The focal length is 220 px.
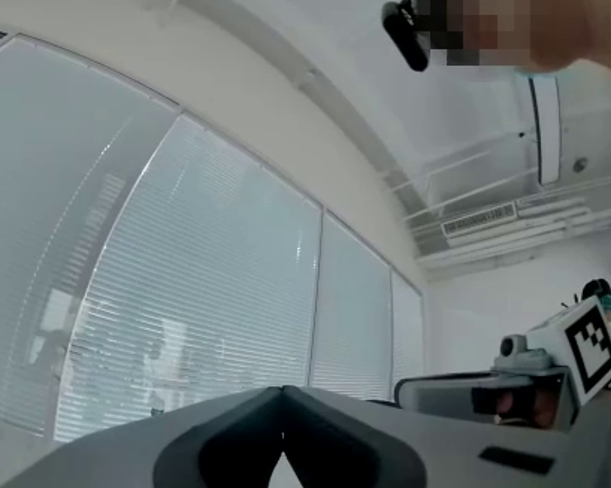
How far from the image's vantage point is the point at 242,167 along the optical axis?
3.972 ft

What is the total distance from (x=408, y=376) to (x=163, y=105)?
9.709 ft

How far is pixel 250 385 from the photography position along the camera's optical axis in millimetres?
838

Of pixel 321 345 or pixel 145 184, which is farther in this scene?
pixel 321 345

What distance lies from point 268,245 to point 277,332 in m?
0.45

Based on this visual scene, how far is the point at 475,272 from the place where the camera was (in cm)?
274.9

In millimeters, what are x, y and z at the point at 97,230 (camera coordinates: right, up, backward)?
(-723, 79, -616)

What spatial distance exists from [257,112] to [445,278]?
10.144 feet

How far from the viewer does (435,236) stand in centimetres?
310.1

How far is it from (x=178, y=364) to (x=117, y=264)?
430 mm

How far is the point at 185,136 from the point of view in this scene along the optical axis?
3.298ft

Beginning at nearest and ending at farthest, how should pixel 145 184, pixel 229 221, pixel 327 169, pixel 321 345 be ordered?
pixel 145 184
pixel 229 221
pixel 321 345
pixel 327 169

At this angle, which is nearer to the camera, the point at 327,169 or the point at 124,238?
the point at 124,238

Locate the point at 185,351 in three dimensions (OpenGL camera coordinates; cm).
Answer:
(-44.8, -39.4, -70.8)

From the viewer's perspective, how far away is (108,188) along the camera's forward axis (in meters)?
0.68

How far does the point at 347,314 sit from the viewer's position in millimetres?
1487

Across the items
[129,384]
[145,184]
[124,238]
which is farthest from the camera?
[145,184]

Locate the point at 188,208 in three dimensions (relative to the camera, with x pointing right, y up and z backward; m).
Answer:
(-0.498, 0.169, -0.910)

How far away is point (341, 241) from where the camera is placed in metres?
1.69

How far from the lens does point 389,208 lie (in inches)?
105.01

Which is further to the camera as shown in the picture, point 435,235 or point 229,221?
point 435,235

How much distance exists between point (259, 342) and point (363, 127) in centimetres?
229.1

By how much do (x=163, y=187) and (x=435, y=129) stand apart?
8.144 ft
